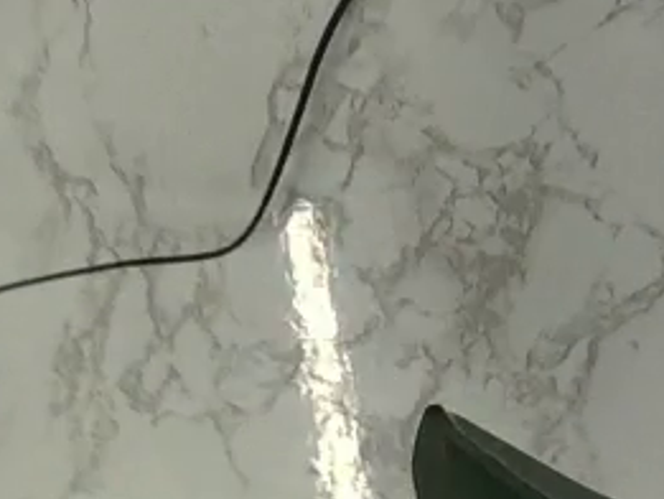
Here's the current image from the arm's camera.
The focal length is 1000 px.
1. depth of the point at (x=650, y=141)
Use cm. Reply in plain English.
From where the picture was taken, the point at (x=650, y=141) is about 22.7 centimetres away.
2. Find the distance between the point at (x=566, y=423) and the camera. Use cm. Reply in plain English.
The picture puts the point at (x=566, y=423) at a depth of 23.7 centimetres.
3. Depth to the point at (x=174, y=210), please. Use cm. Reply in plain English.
The point at (x=174, y=210) has a depth from the camera of 26.3 centimetres.
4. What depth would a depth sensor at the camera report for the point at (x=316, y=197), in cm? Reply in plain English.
The scene depth at the point at (x=316, y=197) is 25.1 centimetres.
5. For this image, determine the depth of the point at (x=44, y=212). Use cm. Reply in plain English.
The depth of the point at (x=44, y=212) is 27.6 centimetres.
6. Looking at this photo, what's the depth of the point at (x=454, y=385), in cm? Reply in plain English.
The point at (x=454, y=385) lies at roughly 24.5 centimetres from the camera.
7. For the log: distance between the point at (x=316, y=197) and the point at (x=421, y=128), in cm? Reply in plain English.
A string stretched from the point at (x=316, y=197) to the point at (x=421, y=128) would measure 3.0 centimetres.
